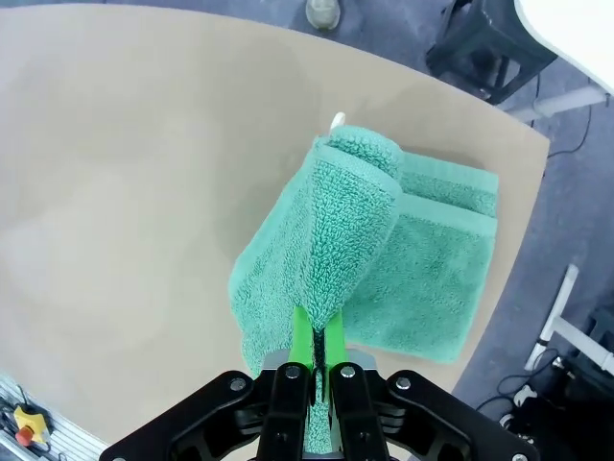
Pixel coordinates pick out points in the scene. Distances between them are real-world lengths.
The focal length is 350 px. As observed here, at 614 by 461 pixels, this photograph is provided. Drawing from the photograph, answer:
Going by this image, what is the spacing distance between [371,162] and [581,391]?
1.657 m

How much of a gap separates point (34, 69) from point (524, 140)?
61.2 cm

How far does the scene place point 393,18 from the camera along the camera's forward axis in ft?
3.502

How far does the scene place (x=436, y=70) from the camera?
107.4cm

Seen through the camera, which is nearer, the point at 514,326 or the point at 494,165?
the point at 494,165

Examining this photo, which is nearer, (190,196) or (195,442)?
(195,442)

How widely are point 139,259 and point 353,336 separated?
240 mm

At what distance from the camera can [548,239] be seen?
1.179 metres

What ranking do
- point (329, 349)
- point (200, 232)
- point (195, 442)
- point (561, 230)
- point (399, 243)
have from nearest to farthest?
point (195, 442), point (329, 349), point (399, 243), point (200, 232), point (561, 230)

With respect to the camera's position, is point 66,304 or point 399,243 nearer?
point 399,243

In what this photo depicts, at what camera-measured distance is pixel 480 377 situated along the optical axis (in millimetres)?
1295

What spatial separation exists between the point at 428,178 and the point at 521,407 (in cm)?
145.3

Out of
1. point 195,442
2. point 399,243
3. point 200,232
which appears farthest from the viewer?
point 200,232

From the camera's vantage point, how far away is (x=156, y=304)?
359 millimetres

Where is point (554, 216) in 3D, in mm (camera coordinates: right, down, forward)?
(993, -88, 1163)

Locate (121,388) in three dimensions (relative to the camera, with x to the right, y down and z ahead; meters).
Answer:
(-0.246, 0.197, 0.383)

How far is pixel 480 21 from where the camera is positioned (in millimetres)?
709

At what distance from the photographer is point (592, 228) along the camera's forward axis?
115.0 centimetres

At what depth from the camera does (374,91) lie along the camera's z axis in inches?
12.32

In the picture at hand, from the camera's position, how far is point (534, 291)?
1.216 meters

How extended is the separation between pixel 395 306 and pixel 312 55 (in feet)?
0.841

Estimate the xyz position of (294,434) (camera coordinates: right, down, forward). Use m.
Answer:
(-0.004, 0.048, 0.076)

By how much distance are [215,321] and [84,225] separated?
0.192 meters
